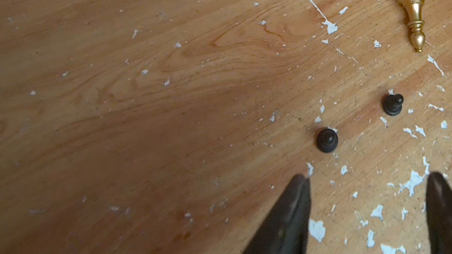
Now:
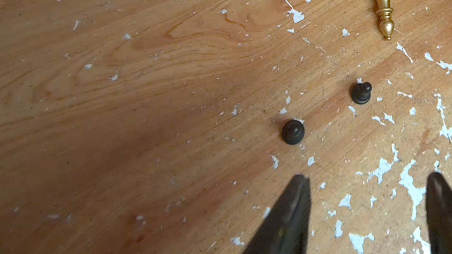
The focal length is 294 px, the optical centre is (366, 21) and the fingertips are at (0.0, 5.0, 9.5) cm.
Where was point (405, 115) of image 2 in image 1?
[436, 128]
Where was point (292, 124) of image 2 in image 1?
[326, 133]
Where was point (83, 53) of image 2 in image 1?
[140, 59]
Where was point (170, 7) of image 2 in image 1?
[215, 18]
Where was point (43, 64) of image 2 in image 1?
[107, 69]
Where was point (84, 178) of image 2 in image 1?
[140, 174]
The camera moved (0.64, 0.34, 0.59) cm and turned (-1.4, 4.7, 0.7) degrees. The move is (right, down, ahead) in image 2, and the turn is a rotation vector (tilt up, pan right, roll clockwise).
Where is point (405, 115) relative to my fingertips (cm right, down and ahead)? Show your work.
Match in image 1: (436, 128)
Lens distortion: small
Without the rotation = (436, 128) rotated by (1.4, -4.7, -0.7) degrees = (412, 118)
Shift in x = 412 - 405 = 7 px, too small to triangulate
Estimated depth ≈ 24.2 cm
Right of the camera ≈ 3.2 cm
Down from the camera ≈ 7.3 cm
From the fingertips = (right, down, depth) - fingertips = (3.2, 7.3, 24.2) - (0.0, 5.0, 9.5) = (3.2, 2.3, 14.7) cm
Would the fingertips close on that exact spot? no
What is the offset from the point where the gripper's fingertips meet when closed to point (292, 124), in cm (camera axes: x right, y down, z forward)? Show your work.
Match in image 1: (326, 133)
Lens distortion: small
Without the rotation = (326, 133) rotated by (1.4, -4.7, -0.7) degrees = (303, 127)
Shift in x = 303 - 292 = 11 px
Pixels from centre = 303 - 366 = -63 px
Depth = (focal length · move right - pixels from centre · move ahead) / shift = (294 · 0.64 - (-63) · 0.59) / 11 = (188.16 - (-37.17)) / 11 = 225.33 / 11 = 20.5 cm
Right of the camera ≈ -5.2 cm
Down from the camera ≈ 6.8 cm
From the fingertips = (right, down, depth) - fingertips = (-5.2, 6.8, 20.5) - (0.0, 5.0, 9.5) = (-5.2, 1.8, 11.0) cm
Would the fingertips close on that exact spot? no
